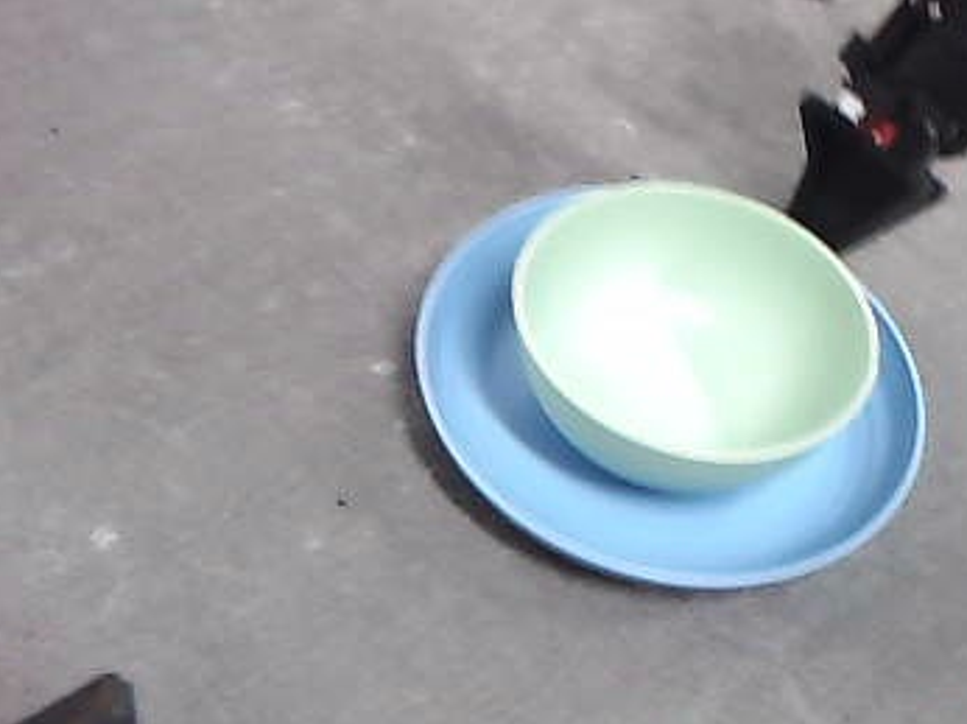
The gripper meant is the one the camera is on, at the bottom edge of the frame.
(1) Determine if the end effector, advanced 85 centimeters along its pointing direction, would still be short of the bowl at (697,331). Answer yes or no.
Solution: No
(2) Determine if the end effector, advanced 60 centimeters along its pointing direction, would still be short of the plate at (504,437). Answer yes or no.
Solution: No
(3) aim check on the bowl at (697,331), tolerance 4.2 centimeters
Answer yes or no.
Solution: No
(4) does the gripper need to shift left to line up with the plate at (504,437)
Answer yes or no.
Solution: Yes
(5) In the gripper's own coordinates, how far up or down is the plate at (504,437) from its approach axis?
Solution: Down by 11.2 centimeters
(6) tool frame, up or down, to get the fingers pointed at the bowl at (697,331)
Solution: Down
